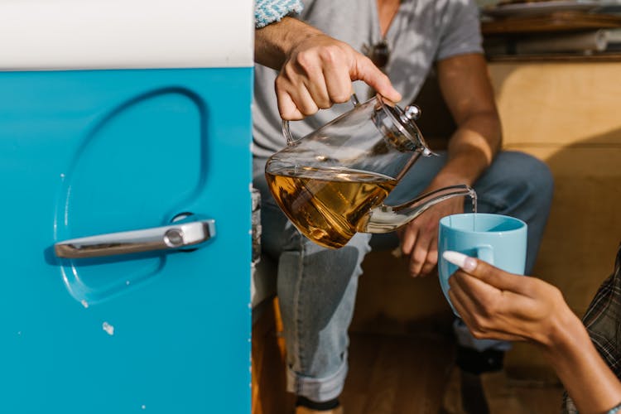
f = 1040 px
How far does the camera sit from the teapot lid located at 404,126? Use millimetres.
I'd estimate 1054 mm.

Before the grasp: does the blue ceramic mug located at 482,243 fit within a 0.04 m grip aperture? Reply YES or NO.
NO

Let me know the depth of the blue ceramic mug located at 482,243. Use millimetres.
The camera is 1026 mm from the blue ceramic mug located at 482,243.

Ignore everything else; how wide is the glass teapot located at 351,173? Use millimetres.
I'd put it at 163 mm.

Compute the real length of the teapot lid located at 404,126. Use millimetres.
I'd say 78 mm.

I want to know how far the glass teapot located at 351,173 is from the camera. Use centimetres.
Approximately 106.1 cm.

